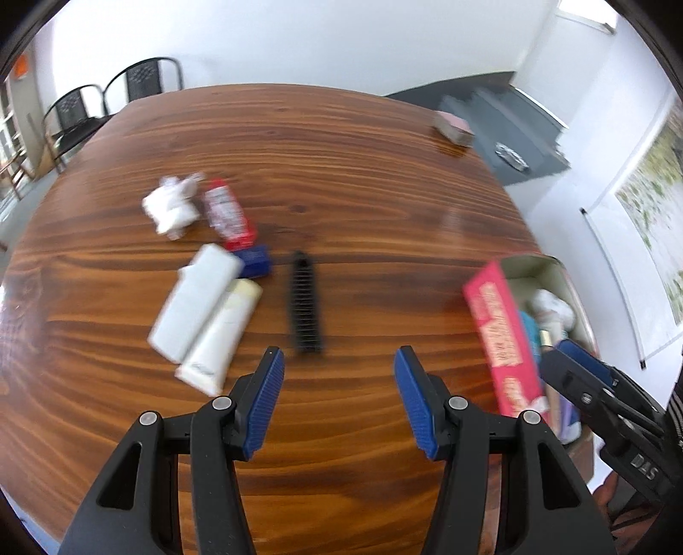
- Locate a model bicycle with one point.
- I'd need a view that shows the model bicycle, and this one doesn't.
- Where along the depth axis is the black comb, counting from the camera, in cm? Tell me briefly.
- Relative to the camera, the black comb sits at a depth of 22.7 centimeters.
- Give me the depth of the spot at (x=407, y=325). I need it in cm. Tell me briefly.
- Seen from the camera, the spot at (x=407, y=325) lies at a depth of 25.1 centimeters.
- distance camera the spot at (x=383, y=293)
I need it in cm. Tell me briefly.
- The depth of the spot at (x=383, y=293) is 26.4 centimeters.
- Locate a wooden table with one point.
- (x=342, y=148)
